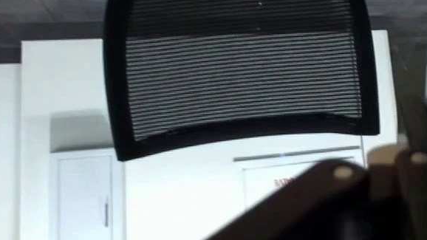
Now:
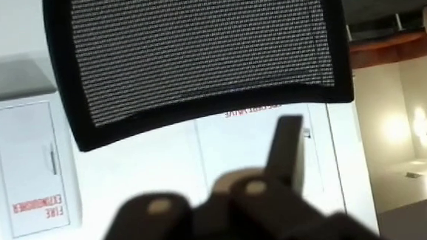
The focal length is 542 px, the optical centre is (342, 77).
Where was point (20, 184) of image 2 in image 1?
[73, 234]
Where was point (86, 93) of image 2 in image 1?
[130, 104]
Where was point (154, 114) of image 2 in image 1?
[192, 132]
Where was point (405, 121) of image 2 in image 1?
out of view
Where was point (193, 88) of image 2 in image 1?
[228, 109]
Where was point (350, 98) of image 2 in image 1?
[377, 132]
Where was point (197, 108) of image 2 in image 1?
[232, 129]
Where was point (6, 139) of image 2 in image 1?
[68, 188]
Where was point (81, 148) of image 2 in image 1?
[120, 157]
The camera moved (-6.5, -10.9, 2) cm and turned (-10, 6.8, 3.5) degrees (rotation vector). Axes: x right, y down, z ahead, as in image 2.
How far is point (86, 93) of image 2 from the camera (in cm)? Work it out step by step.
In image 1: (130, 104)
Lens distortion: small
Corrected for the turn = (130, 104) rotated by (10, -6.8, -3.5) degrees = (50, 24)
Disparity in y = 24 - 93 = -69 px
Pixels from centre = 24 - 77 = -53 px
Depth = (focal length * move down - pixels from centre * move ahead) / disparity = (542 * (-10.9) - (-53) * 2) / (-69) = (-5907.8 - (-106)) / (-69) = -5801.8 / (-69) = 84.1 cm
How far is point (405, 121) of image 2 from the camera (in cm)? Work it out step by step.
In image 1: out of view, so can't triangulate
Depth by eye: about 646.5 cm
